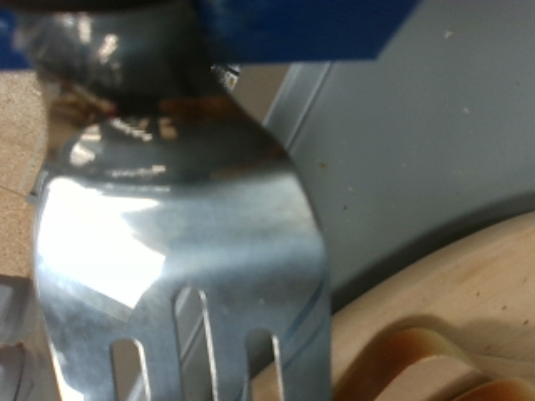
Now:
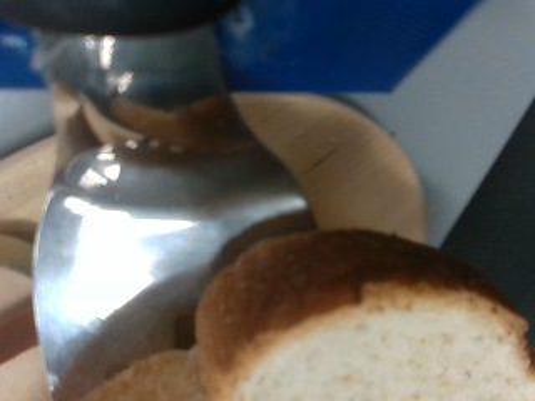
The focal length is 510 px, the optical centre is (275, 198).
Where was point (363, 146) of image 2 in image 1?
out of view
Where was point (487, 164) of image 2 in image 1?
out of view
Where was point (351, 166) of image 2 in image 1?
out of view
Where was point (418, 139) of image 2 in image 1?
out of view
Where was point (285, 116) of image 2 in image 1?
out of view
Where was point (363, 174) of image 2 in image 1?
out of view
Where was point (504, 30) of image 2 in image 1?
out of view
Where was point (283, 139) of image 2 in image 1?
out of view
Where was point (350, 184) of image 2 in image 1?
out of view
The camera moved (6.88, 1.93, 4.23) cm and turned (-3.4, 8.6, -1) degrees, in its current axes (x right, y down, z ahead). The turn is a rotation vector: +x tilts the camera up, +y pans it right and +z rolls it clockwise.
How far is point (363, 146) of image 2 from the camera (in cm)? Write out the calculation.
In image 1: out of view, so can't triangulate
Estimated depth ≈ 12.6 cm
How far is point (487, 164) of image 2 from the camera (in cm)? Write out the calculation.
In image 1: out of view, so can't triangulate
Estimated depth ≈ 17.0 cm
